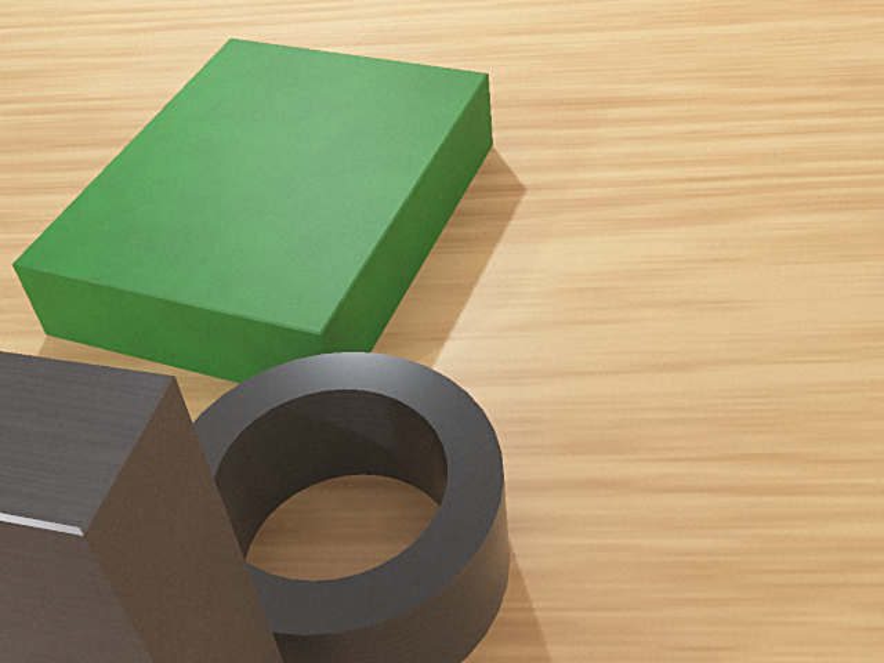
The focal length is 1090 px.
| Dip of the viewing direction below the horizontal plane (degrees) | 45 degrees |
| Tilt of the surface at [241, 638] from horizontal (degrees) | 90 degrees |
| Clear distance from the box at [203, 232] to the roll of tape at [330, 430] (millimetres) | 16 millimeters |
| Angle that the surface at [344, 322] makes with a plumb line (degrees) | 0 degrees |
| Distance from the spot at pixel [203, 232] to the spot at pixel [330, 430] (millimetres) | 114 millimeters |
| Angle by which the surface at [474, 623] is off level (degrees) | 90 degrees |
